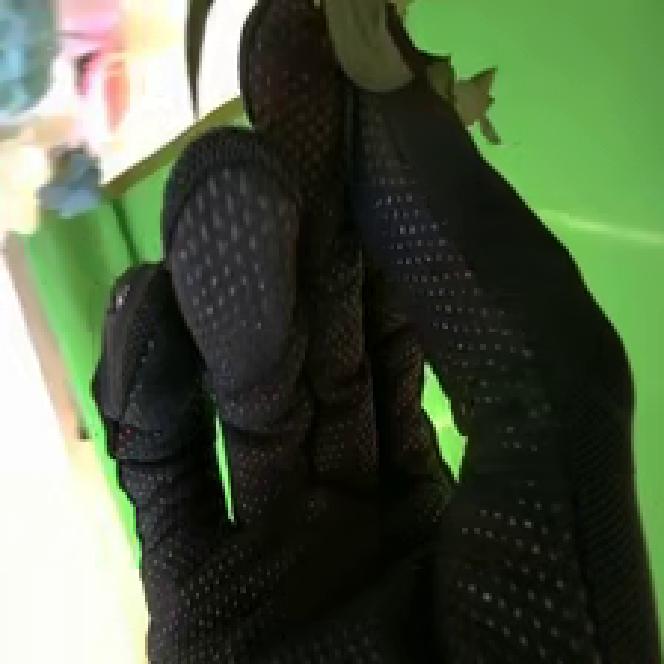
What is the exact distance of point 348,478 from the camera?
0.302 feet

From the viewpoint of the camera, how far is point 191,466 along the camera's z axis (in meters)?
0.096

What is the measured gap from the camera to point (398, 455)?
4.12 inches

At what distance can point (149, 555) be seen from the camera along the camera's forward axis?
9.3cm

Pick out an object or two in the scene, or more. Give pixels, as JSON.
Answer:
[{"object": "leafy sprig", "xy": [363, 40]}]

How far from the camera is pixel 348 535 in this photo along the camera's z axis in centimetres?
8.4

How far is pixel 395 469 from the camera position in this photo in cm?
10.5

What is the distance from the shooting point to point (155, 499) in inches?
3.68

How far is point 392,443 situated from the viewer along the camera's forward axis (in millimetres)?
105
